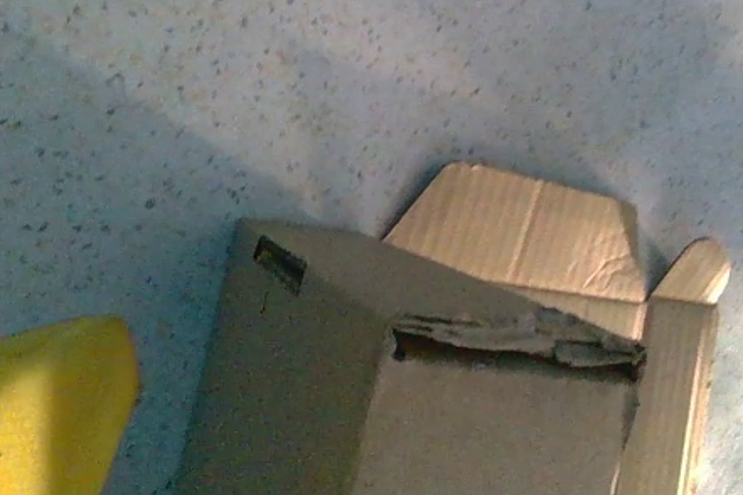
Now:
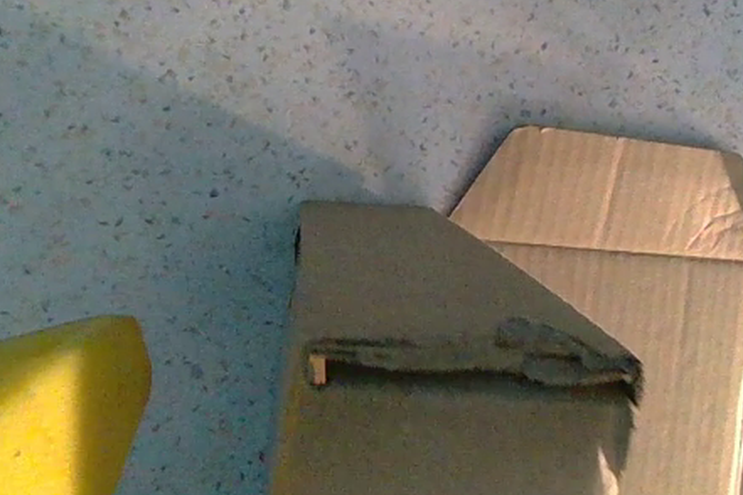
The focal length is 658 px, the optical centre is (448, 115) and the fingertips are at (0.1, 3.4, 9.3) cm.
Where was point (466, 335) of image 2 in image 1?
[515, 319]
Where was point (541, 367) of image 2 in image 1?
[569, 350]
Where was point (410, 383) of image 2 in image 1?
[468, 359]
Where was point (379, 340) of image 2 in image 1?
[451, 319]
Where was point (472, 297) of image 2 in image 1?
[495, 293]
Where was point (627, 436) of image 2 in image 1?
[630, 412]
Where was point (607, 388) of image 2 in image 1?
[618, 369]
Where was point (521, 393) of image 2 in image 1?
[552, 372]
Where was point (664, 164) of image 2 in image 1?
[572, 207]
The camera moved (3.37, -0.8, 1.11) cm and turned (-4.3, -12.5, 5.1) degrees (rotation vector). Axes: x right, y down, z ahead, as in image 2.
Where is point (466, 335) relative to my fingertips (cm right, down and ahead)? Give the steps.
In image 1: (515, 319)
Lens distortion: small
Corrected for the turn = (515, 319) rotated by (4.3, 12.5, -5.1) degrees = (679, 261)
Shift in x = 679 − 466 = 213 px
Pixels from centre = 679 − 448 = 231 px
Depth = (focal length × move right − pixels from centre × move ahead) / shift = (658 × 3.37 − 231 × 1.11) / 213 = (2217.46 − 256.41) / 213 = 1961.05 / 213 = 9.2 cm
Right of the camera = (x − centre x) × depth / focal length = (466 − 448) × 9.2 / 658 = 0.3 cm
Down from the camera = (y − centre y) × depth / focal length = (335 − 115) × 9.2 / 658 = 3.1 cm
Offset = (right, down, depth) − fingertips = (0.3, 3.1, 9.2) − (0.1, 3.4, 9.3) = (0.2, -0.3, -0.1) cm
Between the fingers? yes
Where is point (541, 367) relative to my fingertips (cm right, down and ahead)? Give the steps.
In image 1: (569, 350)
Lens distortion: small
Corrected for the turn = (569, 350) rotated by (4.3, 12.5, -5.1) degrees = (741, 291)
Shift in x = 741 − 541 = 200 px
Pixels from centre = 741 − 448 = 293 px
Depth = (focal length × move right − pixels from centre × move ahead) / shift = (658 × 3.37 − 293 × 1.11) / 200 = (2217.46 − 325.23) / 200 = 1892.23 / 200 = 9.5 cm
Right of the camera = (x − centre x) × depth / focal length = (541 − 448) × 9.5 / 658 = 1.3 cm
Down from the camera = (y − centre y) × depth / focal length = (367 − 115) × 9.5 / 658 = 3.6 cm
Offset = (right, down, depth) − fingertips = (1.3, 3.6, 9.5) − (0.1, 3.4, 9.3) = (1.2, 0.2, 0.2) cm
Between the fingers? yes
